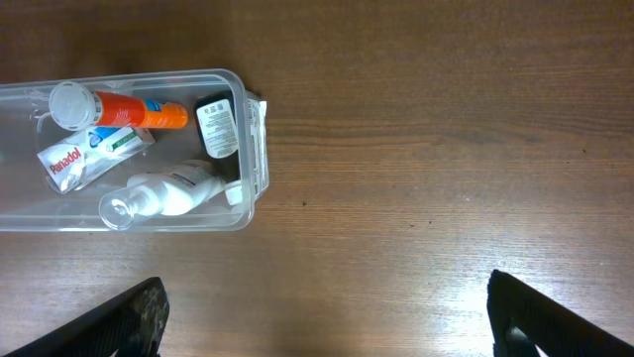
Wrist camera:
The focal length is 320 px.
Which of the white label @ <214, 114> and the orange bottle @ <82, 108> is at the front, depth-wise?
the orange bottle
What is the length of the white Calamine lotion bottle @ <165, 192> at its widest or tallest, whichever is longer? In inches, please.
5 in
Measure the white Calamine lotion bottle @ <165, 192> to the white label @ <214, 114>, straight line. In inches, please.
4 in
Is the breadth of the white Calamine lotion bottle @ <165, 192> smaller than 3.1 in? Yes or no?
yes
